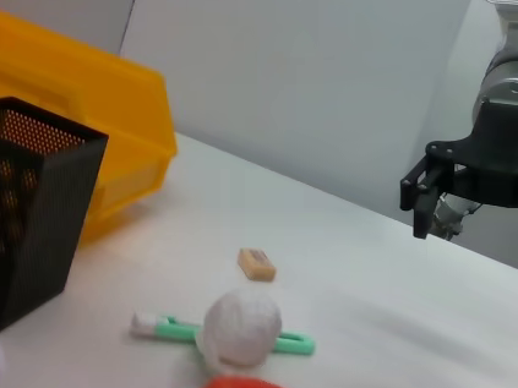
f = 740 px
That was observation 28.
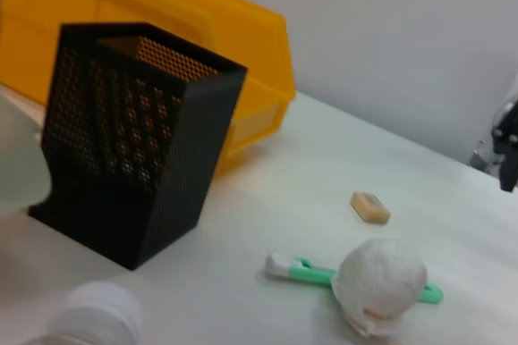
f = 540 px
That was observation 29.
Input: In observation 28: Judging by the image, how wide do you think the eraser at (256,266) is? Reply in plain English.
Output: The width across the eraser at (256,266) works out to 3.1 cm.
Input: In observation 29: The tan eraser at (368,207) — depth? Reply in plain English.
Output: The distance from the camera to the tan eraser at (368,207) is 44.7 cm.
